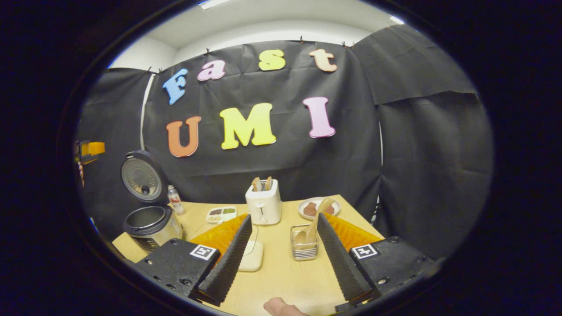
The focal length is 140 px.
Along the camera's viewing axis, the spot at pixel (203, 195) is 84 cm out.
Looking at the spot at pixel (230, 145) and the spot at pixel (273, 215), the one further back is the spot at pixel (230, 145).
The estimated distance from the spot at pixel (219, 143) to the spot at pixel (242, 164) is 21 cm.
The depth of the spot at pixel (242, 164) is 84 cm.
The image puts the spot at pixel (219, 143) at a depth of 83 cm.
Looking through the camera, the spot at pixel (196, 79) is about 74 cm away.
In this image, the depth of the spot at pixel (390, 205) is roughly 76 cm.
